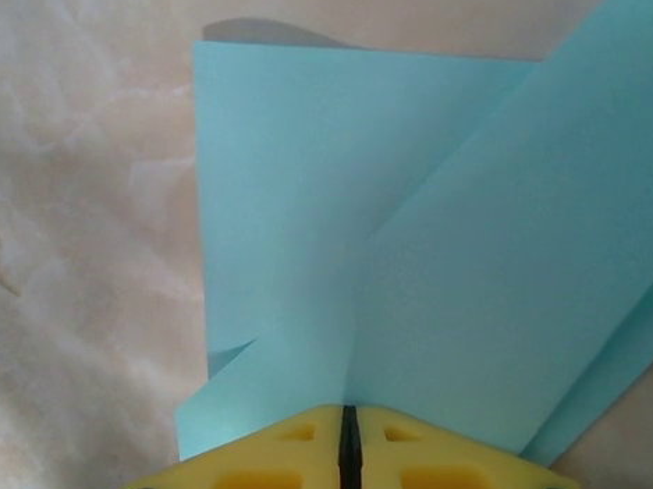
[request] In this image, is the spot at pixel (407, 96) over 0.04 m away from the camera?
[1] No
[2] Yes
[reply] 2
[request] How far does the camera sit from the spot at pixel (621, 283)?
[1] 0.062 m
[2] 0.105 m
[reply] 1
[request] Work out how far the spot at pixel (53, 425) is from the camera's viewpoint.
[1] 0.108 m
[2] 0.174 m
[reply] 2
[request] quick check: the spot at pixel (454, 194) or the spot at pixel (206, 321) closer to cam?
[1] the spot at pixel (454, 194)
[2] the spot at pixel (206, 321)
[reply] 1
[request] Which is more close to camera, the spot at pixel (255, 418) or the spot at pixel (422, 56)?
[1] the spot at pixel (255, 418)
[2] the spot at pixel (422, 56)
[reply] 2
